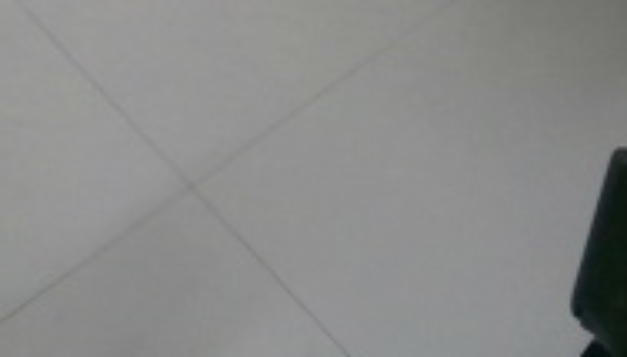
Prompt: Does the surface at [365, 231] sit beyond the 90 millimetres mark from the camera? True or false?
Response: true

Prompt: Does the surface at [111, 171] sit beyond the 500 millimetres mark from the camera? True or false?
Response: false

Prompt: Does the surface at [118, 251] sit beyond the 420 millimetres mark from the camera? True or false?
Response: false

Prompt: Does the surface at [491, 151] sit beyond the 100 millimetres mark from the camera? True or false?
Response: true

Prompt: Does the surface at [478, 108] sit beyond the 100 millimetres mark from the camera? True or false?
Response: true

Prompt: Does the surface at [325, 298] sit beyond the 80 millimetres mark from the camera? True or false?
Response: true

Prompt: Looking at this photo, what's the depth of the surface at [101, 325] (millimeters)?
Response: 171

